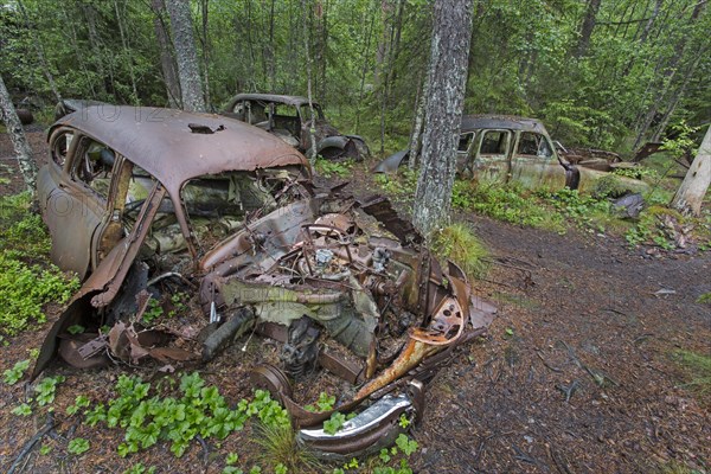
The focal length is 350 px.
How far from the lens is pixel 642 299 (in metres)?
4.38

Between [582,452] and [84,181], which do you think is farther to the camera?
[84,181]

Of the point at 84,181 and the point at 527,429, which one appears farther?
the point at 84,181

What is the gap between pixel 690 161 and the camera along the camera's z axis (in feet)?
27.9

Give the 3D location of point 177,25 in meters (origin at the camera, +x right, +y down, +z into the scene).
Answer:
(-3.26, -3.87, 6.32)

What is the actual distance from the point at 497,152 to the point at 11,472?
7471 millimetres

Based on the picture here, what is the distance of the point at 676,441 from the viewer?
251 centimetres

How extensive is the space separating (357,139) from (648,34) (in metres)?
10.0

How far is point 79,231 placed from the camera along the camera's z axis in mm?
3080

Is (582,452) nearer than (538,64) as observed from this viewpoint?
Yes

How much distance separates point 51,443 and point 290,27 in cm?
1119

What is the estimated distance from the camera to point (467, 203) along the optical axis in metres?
6.51

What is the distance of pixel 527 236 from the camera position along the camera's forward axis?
19.2ft

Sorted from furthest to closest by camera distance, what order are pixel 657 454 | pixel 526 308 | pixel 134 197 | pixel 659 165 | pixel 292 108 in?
pixel 659 165, pixel 292 108, pixel 526 308, pixel 134 197, pixel 657 454

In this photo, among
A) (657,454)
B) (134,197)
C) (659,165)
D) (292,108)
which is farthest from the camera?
(659,165)

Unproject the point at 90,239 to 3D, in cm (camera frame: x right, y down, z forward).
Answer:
(-224, 3, 292)

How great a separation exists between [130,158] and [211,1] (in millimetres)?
10004

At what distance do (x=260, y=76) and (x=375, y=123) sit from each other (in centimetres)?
502

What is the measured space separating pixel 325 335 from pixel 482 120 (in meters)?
5.61

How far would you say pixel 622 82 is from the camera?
9.01m

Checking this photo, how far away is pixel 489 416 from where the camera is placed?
2.66 meters

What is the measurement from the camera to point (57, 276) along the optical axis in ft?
10.9

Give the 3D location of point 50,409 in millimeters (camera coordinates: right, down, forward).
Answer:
(-2115, 1195, 2396)
